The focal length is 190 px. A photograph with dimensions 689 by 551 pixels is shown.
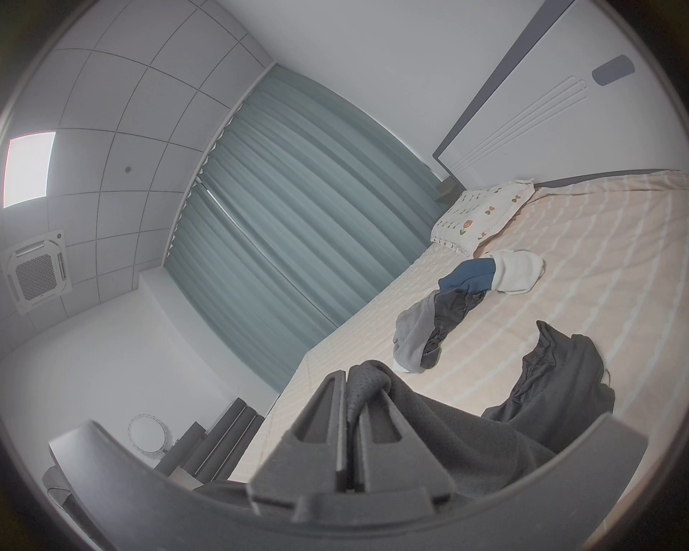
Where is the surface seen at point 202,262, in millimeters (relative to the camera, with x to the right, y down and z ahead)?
(-1876, -181, 2107)

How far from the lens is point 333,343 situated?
1.33 metres

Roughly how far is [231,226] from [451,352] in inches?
88.91

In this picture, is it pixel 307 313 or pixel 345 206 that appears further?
pixel 307 313

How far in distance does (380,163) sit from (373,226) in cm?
57.1

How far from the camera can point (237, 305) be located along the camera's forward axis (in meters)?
2.15

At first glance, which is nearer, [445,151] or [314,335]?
[445,151]

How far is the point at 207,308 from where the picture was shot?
2307 mm

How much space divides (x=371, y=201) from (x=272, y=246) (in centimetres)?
109.0

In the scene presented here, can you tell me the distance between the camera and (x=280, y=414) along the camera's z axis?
92.1cm

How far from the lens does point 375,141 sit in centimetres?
140.6

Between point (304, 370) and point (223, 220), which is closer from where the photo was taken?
point (304, 370)

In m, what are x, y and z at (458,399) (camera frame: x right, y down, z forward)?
(0.239, 0.256, 0.303)

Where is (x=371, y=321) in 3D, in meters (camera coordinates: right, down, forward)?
(0.165, 0.272, 1.086)

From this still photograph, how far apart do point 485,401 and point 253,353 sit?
2.72m

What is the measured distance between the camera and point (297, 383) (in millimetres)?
1168

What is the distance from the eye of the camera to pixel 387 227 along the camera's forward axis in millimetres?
1590

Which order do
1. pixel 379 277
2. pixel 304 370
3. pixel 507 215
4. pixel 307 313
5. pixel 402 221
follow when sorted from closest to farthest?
pixel 507 215 → pixel 304 370 → pixel 402 221 → pixel 379 277 → pixel 307 313

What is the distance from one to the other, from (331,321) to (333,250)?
74.1 cm

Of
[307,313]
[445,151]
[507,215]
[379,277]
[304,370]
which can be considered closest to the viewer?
[507,215]

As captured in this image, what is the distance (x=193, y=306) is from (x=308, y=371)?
2397 millimetres

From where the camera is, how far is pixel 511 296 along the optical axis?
0.37 metres

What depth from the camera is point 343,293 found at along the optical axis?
1827 millimetres
